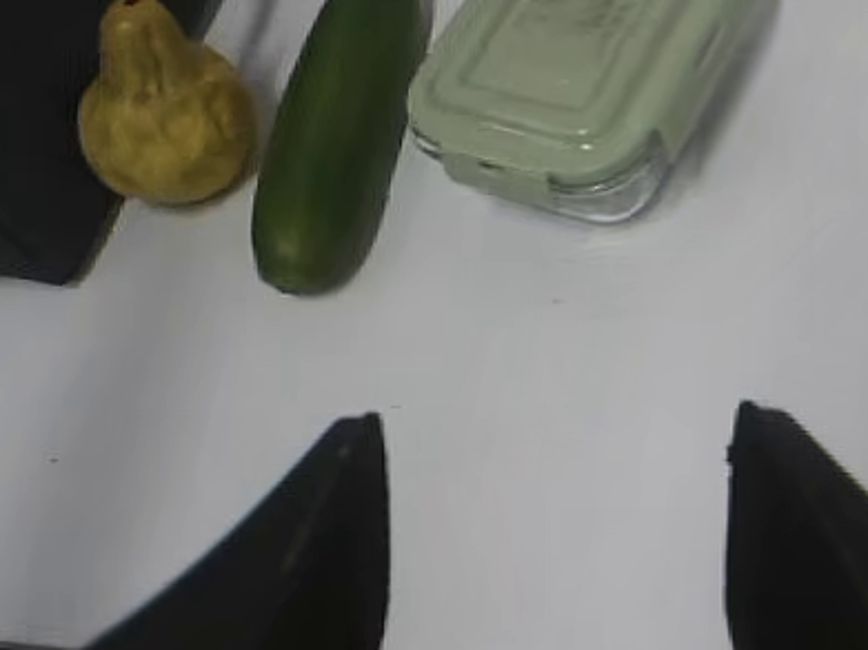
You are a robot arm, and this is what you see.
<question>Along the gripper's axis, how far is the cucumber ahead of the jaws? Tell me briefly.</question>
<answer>Approximately 33.0 centimetres.</answer>
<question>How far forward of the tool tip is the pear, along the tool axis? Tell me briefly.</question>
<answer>Close to 33.3 centimetres.</answer>
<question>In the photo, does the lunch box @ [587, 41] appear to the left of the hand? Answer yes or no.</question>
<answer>No</answer>
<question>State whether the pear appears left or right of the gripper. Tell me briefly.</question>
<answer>Should be left.</answer>
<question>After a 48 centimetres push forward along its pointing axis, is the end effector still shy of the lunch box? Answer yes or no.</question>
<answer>No</answer>
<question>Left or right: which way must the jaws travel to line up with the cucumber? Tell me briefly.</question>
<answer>Left.</answer>
